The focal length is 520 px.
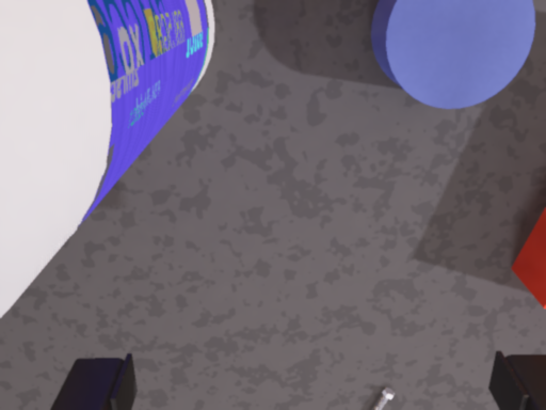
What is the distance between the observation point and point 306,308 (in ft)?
0.730

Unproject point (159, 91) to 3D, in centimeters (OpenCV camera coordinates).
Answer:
(-2.2, -2.2, 9.9)

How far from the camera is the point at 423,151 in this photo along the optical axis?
0.195 metres

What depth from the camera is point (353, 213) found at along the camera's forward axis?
205 millimetres

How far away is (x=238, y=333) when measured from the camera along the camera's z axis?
0.748ft

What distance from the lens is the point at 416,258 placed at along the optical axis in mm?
213

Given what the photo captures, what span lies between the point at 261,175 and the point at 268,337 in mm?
76

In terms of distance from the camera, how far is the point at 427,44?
15.4 centimetres

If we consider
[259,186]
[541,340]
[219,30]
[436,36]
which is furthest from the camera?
[541,340]

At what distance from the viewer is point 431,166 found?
0.197 metres

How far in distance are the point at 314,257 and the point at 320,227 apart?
0.014 meters

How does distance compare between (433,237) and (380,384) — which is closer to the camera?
(433,237)

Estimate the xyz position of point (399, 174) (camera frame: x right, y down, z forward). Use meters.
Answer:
(0.049, -0.012, 0.199)

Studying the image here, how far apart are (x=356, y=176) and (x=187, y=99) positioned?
0.230ft

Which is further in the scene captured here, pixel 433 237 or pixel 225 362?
pixel 225 362

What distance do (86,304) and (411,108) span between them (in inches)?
6.14

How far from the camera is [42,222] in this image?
53 millimetres
